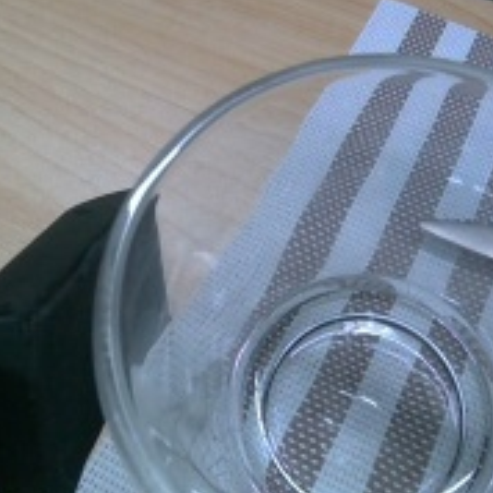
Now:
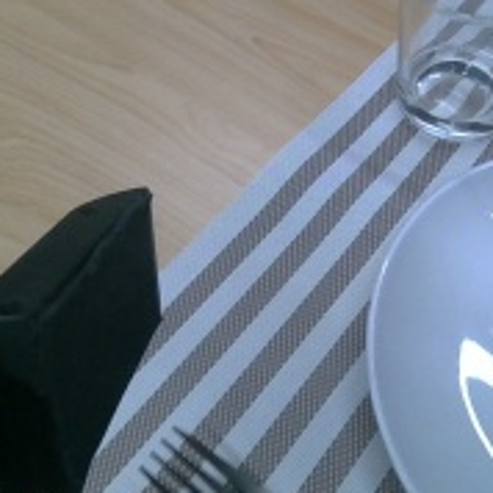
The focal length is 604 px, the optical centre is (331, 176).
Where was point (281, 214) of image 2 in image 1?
out of view
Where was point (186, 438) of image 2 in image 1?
out of view
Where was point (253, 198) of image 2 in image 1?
out of view
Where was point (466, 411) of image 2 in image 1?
out of view
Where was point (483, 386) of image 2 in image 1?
out of view
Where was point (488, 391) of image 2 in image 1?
out of view
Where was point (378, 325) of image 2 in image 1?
out of view
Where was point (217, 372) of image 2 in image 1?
out of view
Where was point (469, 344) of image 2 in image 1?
out of view
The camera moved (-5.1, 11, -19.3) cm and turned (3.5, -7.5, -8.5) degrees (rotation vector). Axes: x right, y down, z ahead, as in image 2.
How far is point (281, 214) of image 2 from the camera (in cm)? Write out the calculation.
Same point in image 1: out of view, so can't triangulate
Depth by eye ~ 29.1 cm
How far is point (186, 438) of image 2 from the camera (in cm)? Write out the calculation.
Same point in image 1: out of view, so can't triangulate
Depth by eye ~ 23.1 cm
